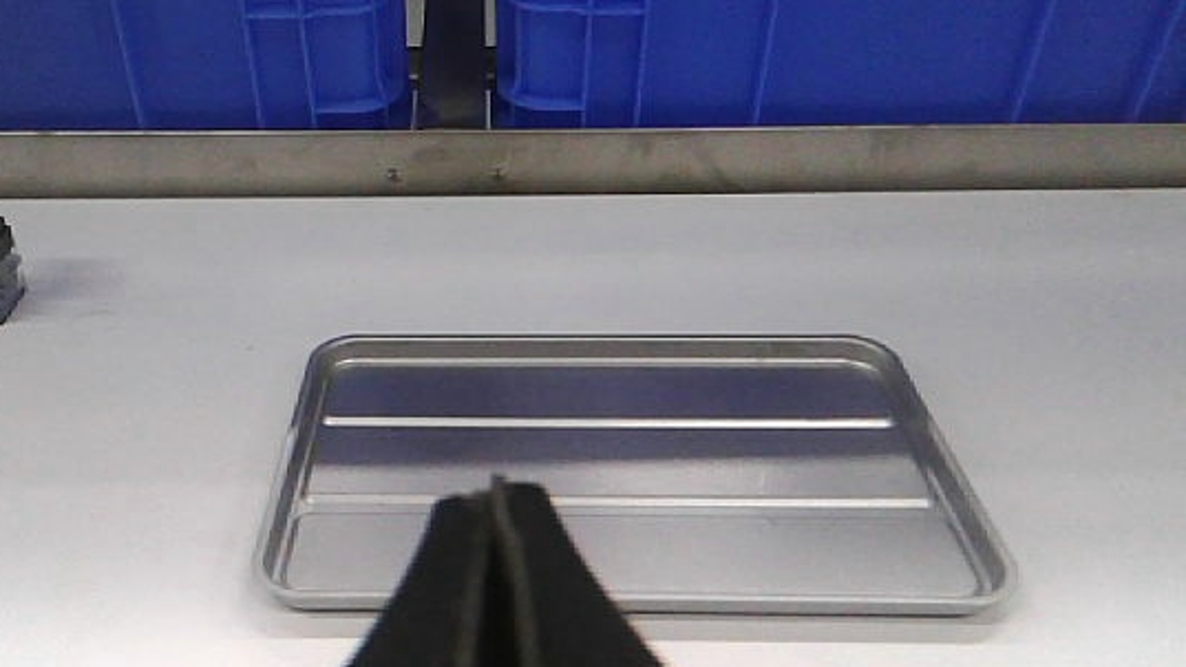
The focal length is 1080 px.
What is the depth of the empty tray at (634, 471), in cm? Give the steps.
True size ≈ 24.1 cm
Edges: (277, 477), (966, 477)
Apparent size = 966 − 277 = 689 px
Depth = focal length × true size ÷ apparent size = 1080 × 24.1 ÷ 689 = 37.8 cm
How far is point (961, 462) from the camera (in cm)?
40.0
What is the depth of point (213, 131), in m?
0.590
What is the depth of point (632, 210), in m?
0.577
